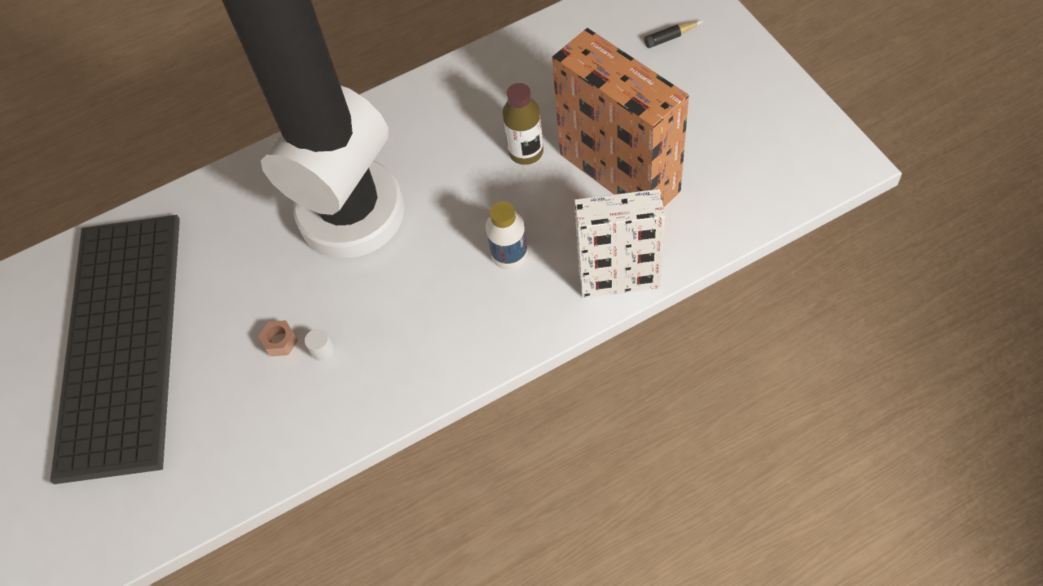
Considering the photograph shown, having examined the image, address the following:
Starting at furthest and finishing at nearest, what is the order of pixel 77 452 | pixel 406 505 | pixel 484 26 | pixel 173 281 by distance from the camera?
pixel 484 26
pixel 406 505
pixel 173 281
pixel 77 452

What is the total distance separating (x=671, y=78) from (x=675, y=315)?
27.18 inches

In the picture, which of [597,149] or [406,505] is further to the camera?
[406,505]

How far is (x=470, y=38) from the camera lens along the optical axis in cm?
245.2

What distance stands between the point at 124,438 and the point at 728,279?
123.6 cm

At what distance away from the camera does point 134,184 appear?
2.32m

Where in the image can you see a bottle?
(506,236)

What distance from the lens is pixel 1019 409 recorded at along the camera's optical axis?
1890 mm

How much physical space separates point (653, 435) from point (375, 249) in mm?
791

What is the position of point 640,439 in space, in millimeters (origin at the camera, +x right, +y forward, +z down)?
(220, 1922, 271)

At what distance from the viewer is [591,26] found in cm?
151.3

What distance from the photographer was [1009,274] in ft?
6.65

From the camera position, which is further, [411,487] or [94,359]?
[411,487]

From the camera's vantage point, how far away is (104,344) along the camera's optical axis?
1.29 m

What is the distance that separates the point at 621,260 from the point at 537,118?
0.24 metres

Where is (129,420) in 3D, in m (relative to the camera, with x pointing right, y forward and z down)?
(-0.466, 1.239, 0.152)

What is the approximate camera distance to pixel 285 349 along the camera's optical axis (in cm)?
127.3

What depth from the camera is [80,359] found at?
1.29 metres
